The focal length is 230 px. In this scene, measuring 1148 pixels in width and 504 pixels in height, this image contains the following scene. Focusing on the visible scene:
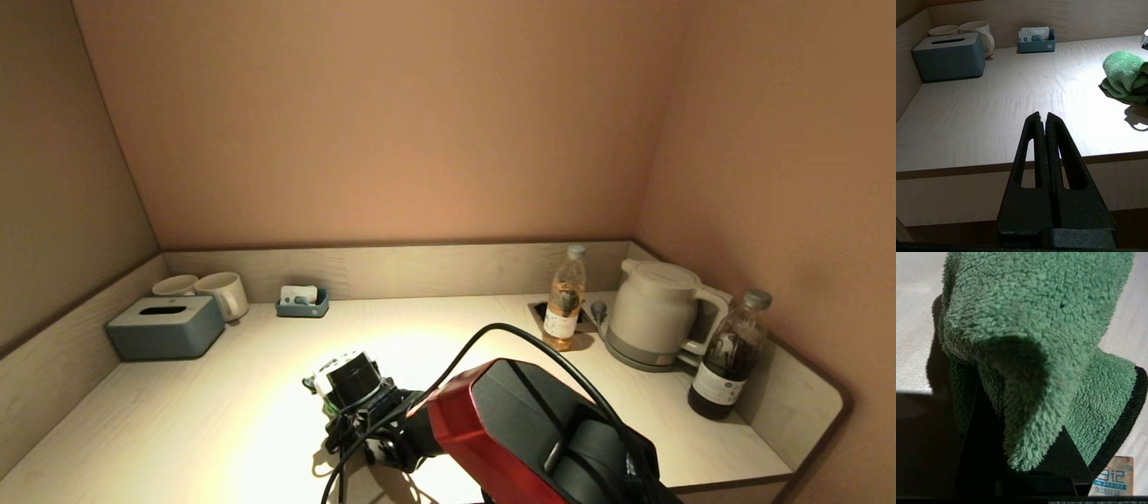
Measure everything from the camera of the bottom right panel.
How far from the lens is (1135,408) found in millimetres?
125

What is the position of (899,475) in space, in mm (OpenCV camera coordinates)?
(-60, 48, 103)

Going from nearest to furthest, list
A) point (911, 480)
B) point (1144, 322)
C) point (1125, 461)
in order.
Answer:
point (911, 480) → point (1125, 461) → point (1144, 322)

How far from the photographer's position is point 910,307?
120mm

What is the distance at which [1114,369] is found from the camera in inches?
4.89

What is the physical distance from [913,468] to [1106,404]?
103 millimetres

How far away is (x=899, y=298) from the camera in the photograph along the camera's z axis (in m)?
0.118

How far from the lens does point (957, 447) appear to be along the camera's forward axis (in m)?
0.117

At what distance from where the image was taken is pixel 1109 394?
0.399ft

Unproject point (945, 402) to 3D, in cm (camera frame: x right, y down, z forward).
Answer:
(-4.2, 1.4, 11.8)

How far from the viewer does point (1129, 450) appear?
16.2cm

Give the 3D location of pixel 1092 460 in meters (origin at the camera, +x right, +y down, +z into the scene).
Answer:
(0.036, 0.043, 0.123)

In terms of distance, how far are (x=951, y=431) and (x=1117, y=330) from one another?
0.463 ft

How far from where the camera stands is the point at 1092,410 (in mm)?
122

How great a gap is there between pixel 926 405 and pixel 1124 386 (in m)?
0.104

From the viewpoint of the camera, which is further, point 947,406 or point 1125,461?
point 1125,461

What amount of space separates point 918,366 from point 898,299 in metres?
0.040

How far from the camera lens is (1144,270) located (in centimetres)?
20.7

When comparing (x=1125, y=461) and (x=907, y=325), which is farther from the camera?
(x=1125, y=461)

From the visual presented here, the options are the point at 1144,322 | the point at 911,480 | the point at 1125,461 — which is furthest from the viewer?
the point at 1144,322

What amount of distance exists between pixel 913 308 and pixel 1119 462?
6.28 inches
